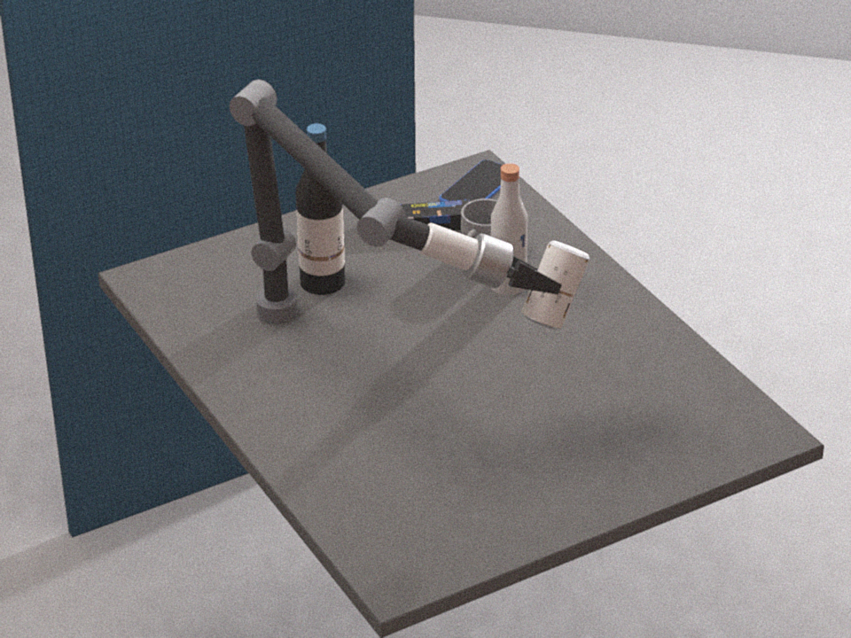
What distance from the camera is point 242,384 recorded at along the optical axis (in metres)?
3.609

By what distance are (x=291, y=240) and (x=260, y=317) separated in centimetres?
14.9

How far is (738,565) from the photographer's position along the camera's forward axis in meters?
4.468

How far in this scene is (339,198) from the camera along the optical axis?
11.133 feet

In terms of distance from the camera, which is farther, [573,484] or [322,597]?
[322,597]

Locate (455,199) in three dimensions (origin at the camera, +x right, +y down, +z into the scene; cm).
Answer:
(5.2, -21.0, 401.6)

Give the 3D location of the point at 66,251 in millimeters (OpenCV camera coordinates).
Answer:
(-657, -124, 4171)

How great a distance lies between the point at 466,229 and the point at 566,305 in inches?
17.95

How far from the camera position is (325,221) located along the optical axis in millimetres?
3717

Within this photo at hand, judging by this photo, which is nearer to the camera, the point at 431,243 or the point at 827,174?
the point at 431,243

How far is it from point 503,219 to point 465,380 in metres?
0.286

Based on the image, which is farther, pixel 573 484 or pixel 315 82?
pixel 315 82

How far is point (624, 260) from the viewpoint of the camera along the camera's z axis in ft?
17.431

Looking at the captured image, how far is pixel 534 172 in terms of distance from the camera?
5.620 metres

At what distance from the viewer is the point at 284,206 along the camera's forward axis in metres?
4.379

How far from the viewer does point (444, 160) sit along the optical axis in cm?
566.5

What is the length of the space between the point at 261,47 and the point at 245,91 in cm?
65.6

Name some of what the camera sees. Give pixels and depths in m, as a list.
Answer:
- phone (476,183): 4.057 m
